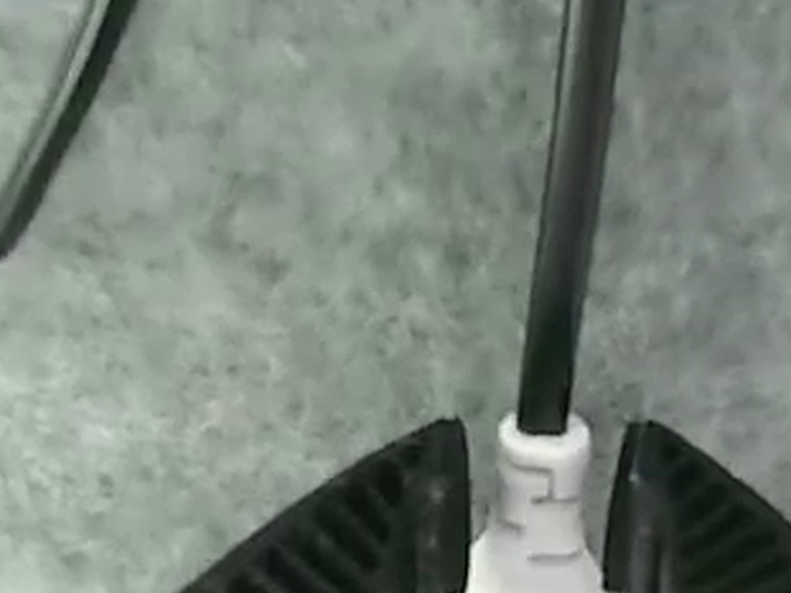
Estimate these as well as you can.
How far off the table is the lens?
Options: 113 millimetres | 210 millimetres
113 millimetres
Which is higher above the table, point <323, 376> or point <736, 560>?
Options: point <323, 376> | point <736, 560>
point <736, 560>
